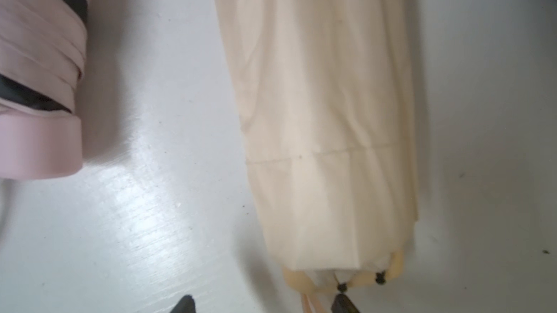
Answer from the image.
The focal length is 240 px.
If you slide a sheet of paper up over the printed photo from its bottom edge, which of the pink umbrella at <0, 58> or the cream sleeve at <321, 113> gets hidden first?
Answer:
the cream sleeve
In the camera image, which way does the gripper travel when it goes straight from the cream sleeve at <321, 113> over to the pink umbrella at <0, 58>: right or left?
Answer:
left
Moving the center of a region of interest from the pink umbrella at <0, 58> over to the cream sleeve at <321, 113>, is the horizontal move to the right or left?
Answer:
right
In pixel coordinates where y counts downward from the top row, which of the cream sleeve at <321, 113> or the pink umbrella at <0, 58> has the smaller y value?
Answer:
the pink umbrella
